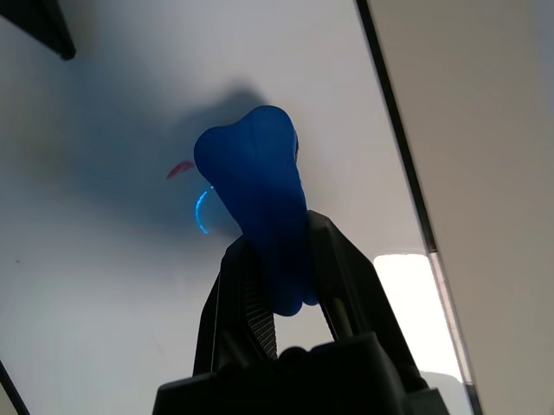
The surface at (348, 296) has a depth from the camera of 3.4 in.
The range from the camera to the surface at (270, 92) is 5.9 in.
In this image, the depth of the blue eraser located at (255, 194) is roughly 4.7 in.
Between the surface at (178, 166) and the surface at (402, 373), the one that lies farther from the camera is the surface at (178, 166).
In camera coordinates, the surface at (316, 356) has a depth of 2.5 in.
